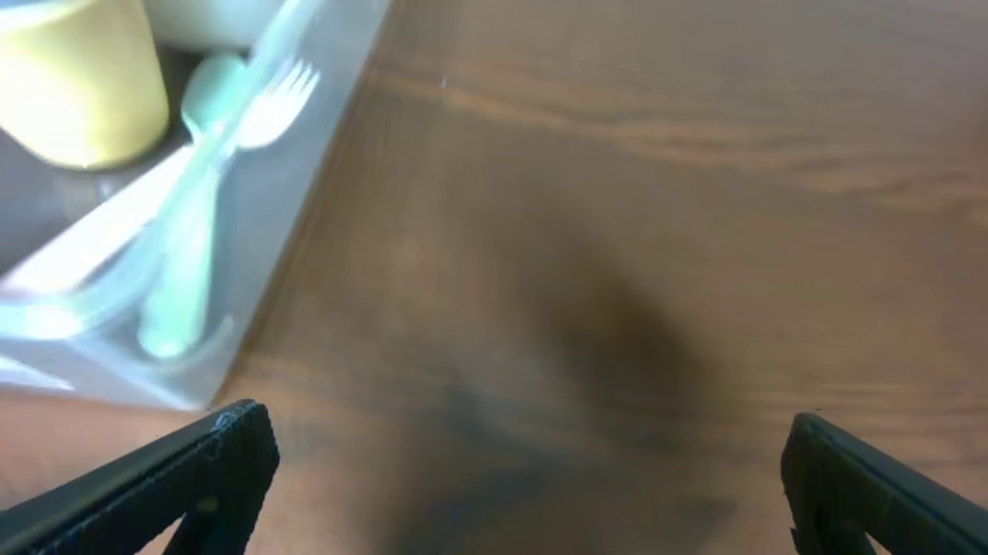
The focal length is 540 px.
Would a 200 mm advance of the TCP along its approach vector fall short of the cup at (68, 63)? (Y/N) N
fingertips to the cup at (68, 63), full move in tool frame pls left: 16.6 cm, then up: 5.6 cm, then forward: 13.1 cm
